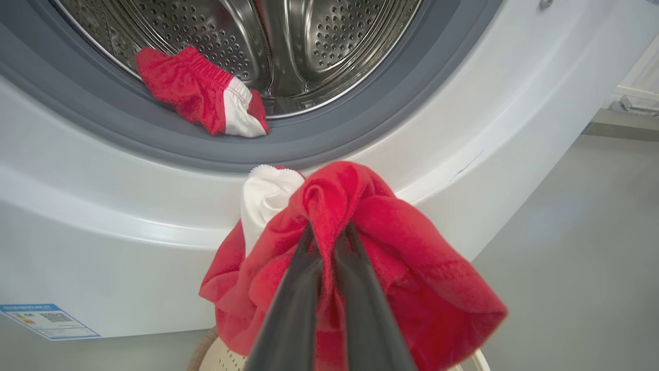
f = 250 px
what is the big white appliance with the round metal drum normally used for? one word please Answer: washing
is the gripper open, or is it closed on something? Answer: it's closed on a piece of red fabric.
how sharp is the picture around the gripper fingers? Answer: the fingers look a bit blurry and out of focus.
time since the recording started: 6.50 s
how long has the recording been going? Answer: 6.50 s
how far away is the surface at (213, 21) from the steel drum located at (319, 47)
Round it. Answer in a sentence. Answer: The distance from the steel drum located at (319, 47) to the surface at (213, 21) is 0.18 m.
